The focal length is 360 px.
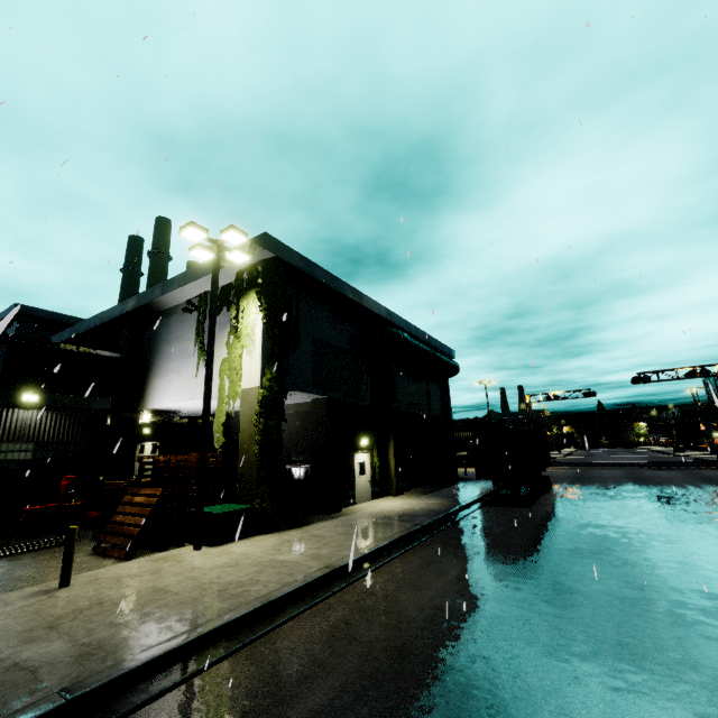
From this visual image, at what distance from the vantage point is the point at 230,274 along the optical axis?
15.1m

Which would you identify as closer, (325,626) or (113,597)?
(325,626)

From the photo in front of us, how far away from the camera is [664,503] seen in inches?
639

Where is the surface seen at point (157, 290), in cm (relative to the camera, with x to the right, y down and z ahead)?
(-962, -330, 1716)

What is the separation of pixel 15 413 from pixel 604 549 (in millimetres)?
21149

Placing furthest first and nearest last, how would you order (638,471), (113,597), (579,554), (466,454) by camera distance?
(466,454) → (638,471) → (579,554) → (113,597)

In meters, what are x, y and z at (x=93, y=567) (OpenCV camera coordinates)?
(-7.04, 5.52, 9.52)

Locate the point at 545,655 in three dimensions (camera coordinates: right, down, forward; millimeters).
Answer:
(2608, 4142, 5012)

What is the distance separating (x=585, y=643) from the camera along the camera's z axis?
5277 millimetres

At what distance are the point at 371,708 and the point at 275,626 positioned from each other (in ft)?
8.27

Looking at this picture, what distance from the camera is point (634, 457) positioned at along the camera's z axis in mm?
56594

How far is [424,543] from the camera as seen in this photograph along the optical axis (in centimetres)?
1104

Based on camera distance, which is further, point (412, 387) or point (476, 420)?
point (476, 420)

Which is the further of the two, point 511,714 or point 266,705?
point 266,705

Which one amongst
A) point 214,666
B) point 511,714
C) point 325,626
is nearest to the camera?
point 511,714

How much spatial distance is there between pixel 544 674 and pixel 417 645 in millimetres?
1710

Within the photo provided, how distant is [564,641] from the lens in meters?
5.36

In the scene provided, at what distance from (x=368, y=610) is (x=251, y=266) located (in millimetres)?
12034

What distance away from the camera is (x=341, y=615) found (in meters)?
6.47

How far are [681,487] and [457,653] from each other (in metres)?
23.8

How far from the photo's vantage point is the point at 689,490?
64.3 ft

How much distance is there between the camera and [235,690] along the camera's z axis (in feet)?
14.9

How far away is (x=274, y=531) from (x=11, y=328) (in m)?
36.6
